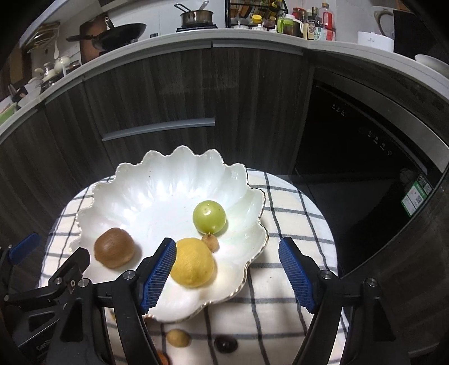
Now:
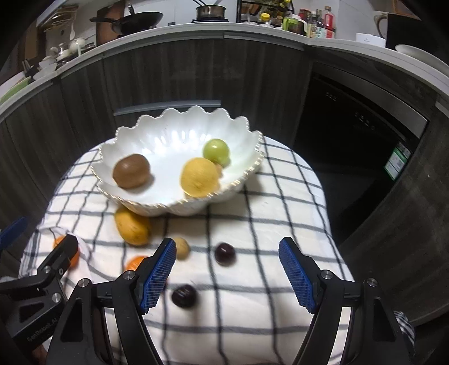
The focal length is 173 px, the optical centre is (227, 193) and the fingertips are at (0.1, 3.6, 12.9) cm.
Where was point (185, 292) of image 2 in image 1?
out of view
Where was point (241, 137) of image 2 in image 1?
[239, 189]
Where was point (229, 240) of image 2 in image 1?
[230, 327]
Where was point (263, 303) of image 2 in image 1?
out of view
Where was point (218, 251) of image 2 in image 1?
[218, 344]
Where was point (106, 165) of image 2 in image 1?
[87, 238]
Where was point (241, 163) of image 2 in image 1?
[240, 228]
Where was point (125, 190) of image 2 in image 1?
[110, 269]
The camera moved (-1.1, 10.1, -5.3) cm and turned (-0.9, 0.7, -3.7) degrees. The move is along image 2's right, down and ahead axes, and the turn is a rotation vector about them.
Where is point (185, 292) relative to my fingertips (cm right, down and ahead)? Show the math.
In image 1: out of view, so can't triangulate
Depth: about 15.7 cm
Right of the camera: about -4.3 cm
Down from the camera: about 10.3 cm
Offset = (right, down, depth) - fingertips = (-4.3, 10.3, 15.7) - (0.1, 3.6, 12.9) = (-4.4, 6.7, 2.8) cm
Between the fingers? no
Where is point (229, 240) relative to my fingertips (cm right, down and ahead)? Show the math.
In image 1: (230, 327)
Lens distortion: too large to triangulate
Depth: about 22.6 cm
Right of the camera: about 0.3 cm
Down from the camera: about 6.3 cm
Offset = (right, down, depth) - fingertips = (0.3, 6.3, 22.6) - (0.1, 3.6, 12.9) = (0.2, 2.7, 9.7) cm
Between the fingers? no
